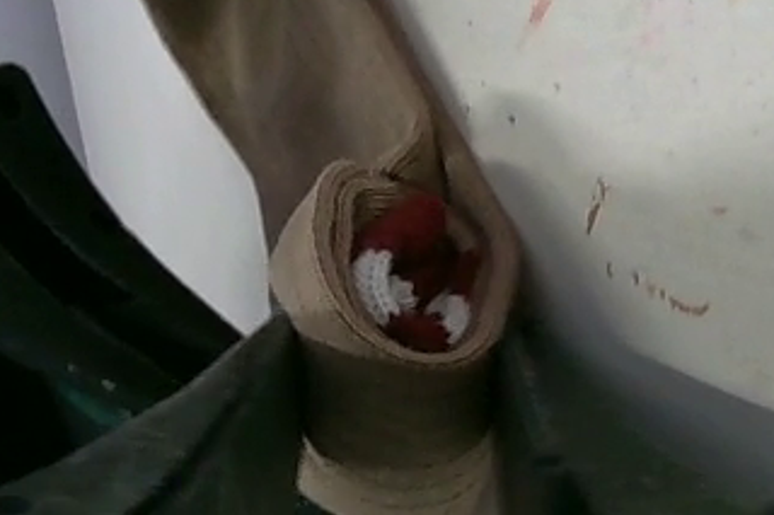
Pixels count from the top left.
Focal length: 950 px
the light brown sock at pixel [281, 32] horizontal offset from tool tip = 26mm left
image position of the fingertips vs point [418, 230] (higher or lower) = lower
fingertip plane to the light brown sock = 71mm
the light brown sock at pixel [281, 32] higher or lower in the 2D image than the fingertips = higher
